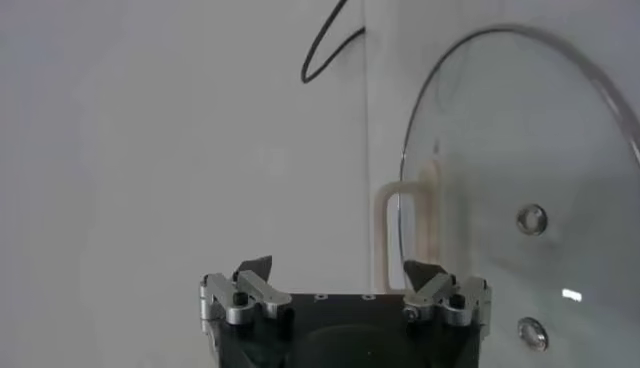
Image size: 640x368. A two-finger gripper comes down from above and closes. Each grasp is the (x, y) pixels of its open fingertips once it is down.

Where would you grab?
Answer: [[525, 191], [559, 251]]

